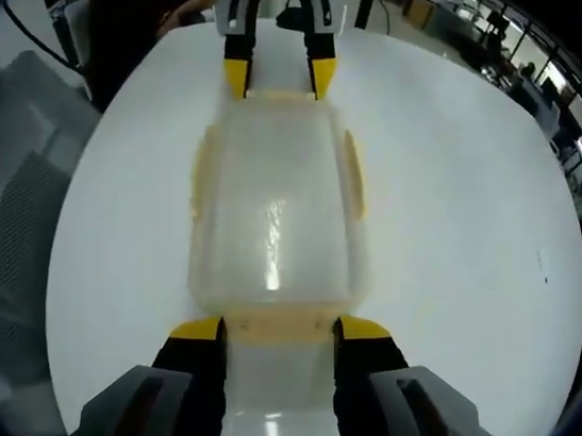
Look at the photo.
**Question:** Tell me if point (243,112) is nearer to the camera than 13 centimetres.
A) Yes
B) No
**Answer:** B

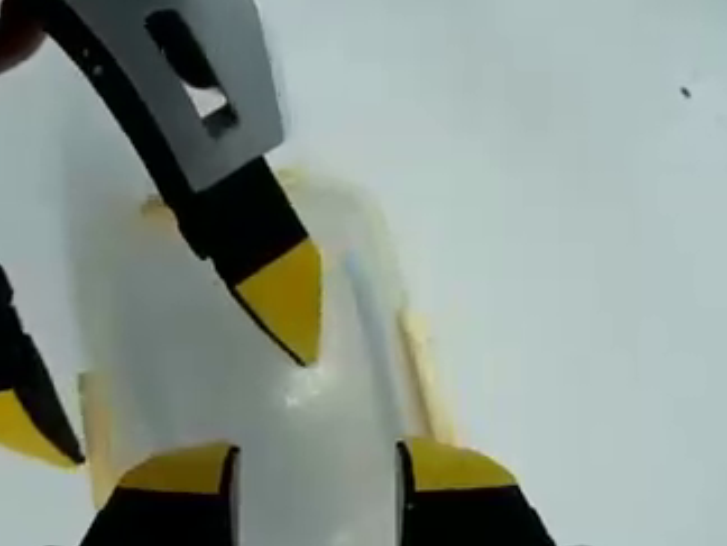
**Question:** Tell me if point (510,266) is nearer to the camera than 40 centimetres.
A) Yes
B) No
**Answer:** A

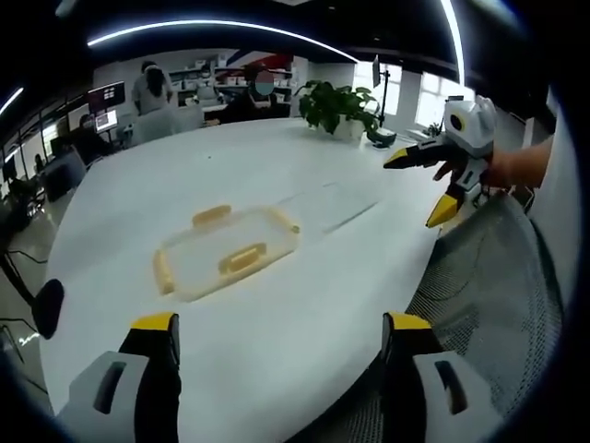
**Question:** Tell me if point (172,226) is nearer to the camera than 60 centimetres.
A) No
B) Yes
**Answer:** B

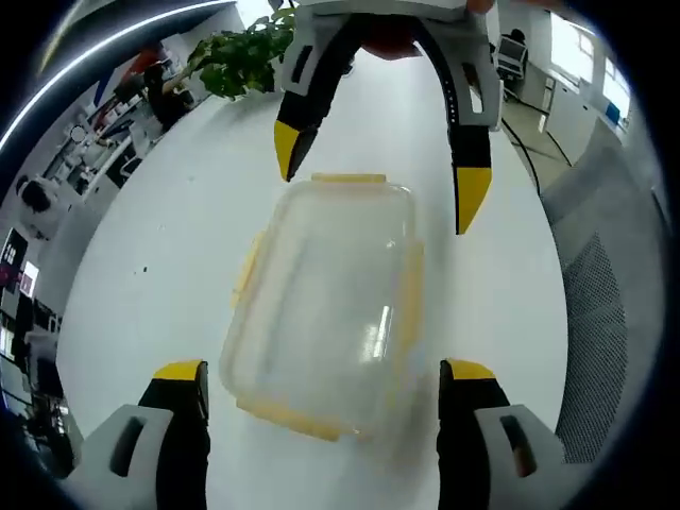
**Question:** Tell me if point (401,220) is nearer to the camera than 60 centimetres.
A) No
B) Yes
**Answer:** B

